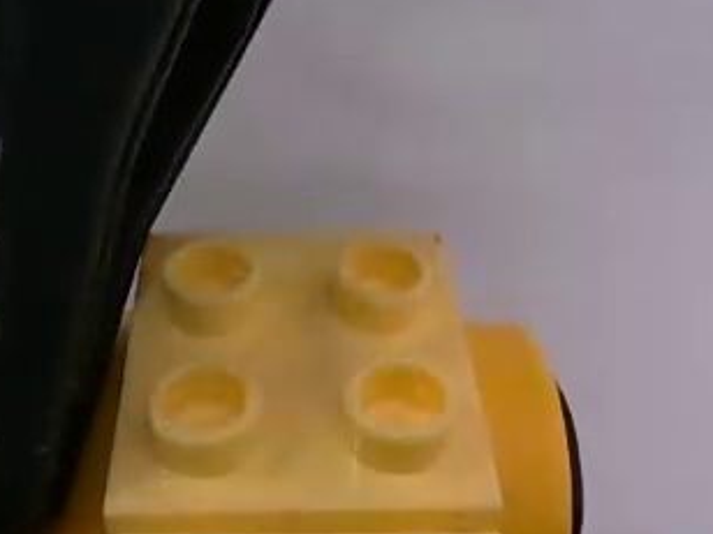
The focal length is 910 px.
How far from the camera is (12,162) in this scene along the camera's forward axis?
0.063 meters

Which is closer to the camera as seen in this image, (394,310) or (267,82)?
(394,310)

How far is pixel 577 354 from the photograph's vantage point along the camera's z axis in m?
0.150

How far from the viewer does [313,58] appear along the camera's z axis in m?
0.197

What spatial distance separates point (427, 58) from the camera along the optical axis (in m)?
0.203

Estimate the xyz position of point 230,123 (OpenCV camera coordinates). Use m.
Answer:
(-0.025, -0.028, 0.178)

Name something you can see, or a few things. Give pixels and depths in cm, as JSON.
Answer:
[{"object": "car", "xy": [315, 477], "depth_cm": 7.5}]

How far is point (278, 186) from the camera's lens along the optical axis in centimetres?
16.8

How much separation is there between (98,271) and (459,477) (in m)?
0.034

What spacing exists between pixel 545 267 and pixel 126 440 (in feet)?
0.336

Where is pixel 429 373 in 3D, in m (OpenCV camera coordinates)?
(0.006, 0.010, 0.082)

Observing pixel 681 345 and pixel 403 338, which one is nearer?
pixel 403 338

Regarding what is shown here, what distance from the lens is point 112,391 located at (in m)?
0.087

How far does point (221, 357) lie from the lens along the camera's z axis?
8.4 cm

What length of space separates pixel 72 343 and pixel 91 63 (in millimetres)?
21

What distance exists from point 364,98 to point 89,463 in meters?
0.123

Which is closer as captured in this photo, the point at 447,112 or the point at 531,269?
the point at 531,269

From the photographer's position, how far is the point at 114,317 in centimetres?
8.2
